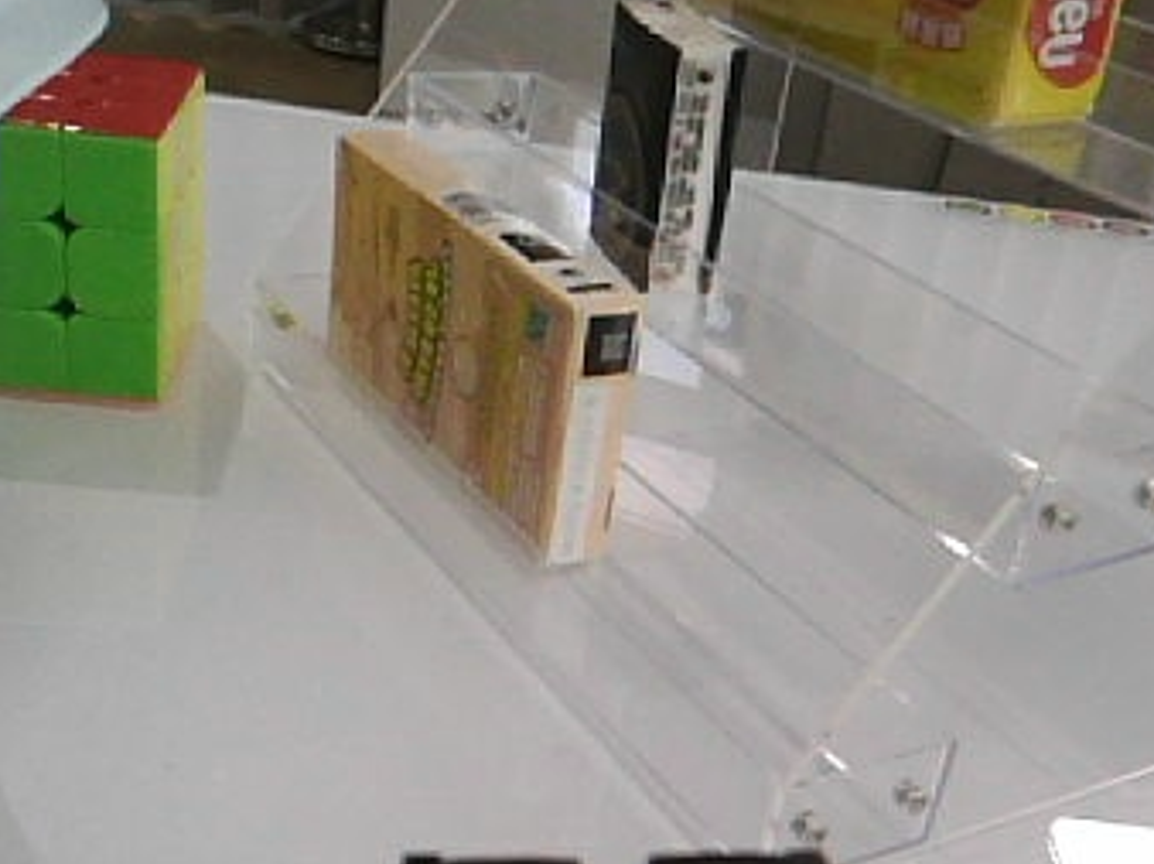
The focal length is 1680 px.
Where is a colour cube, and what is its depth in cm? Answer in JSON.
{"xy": [97, 233], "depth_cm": 52.6}
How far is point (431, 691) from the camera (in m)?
0.440
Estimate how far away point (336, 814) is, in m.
0.393
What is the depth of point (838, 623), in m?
0.499
